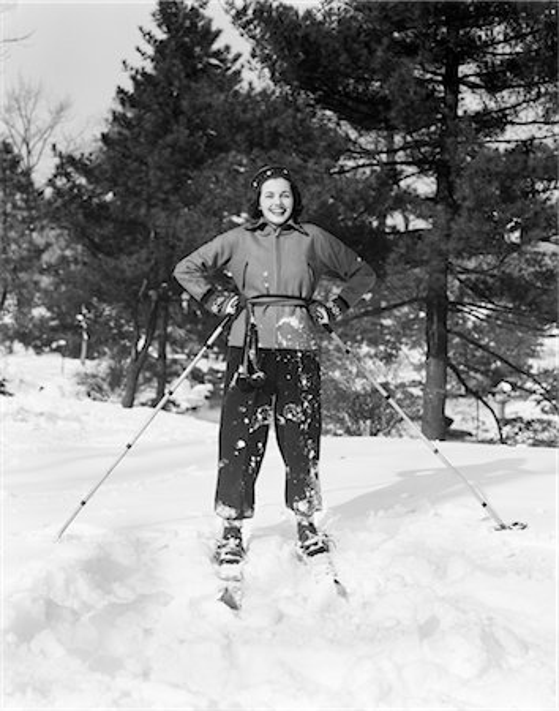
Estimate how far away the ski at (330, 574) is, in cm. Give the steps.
Opposite edges: (299, 549), (343, 599)
True span ≈ 30.4 cm
Apparent span = √((343 − 299)² + (599 − 549)²) = 67 px
Focal length ≈ 700 px
Depth = focal length × true span ÷ apparent span = 700 × 30.4 ÷ 67 = 317.6 cm
